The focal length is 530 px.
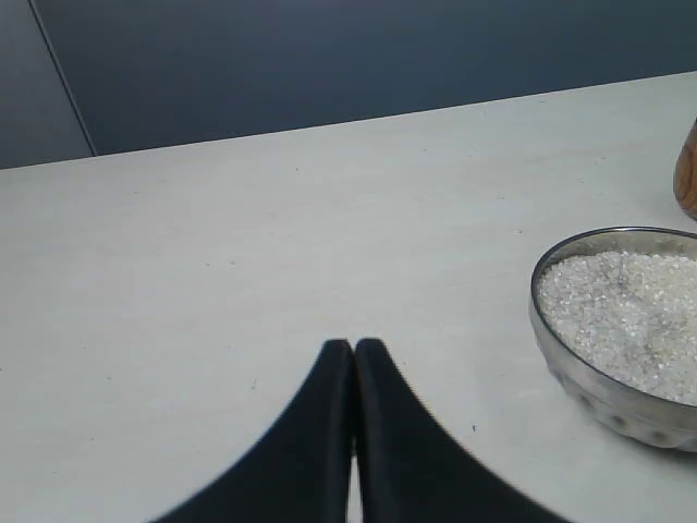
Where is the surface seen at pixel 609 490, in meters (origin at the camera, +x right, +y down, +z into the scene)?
(0.142, 0.137, 0.292)

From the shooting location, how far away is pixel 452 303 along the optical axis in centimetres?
42.9

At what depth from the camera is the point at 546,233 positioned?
1.635ft

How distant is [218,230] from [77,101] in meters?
0.559

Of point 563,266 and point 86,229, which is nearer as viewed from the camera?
point 563,266

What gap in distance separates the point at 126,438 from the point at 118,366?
0.071 metres

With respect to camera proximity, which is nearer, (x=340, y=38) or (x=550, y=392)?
(x=550, y=392)

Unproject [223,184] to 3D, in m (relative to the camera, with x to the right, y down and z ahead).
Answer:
(-0.148, -0.063, 0.648)

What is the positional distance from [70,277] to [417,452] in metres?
0.513

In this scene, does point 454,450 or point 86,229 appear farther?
point 86,229

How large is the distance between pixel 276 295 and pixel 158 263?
0.137 m

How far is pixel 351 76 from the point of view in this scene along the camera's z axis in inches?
37.61

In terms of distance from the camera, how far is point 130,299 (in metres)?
0.473

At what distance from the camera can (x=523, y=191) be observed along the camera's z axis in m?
0.569

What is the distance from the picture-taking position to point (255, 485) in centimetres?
6.6

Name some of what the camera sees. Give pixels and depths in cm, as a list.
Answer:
- cup [687, 174]: 47.4 cm
- bowl [611, 380]: 27.0 cm

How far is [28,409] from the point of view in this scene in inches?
14.88

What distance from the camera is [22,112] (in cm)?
87.6
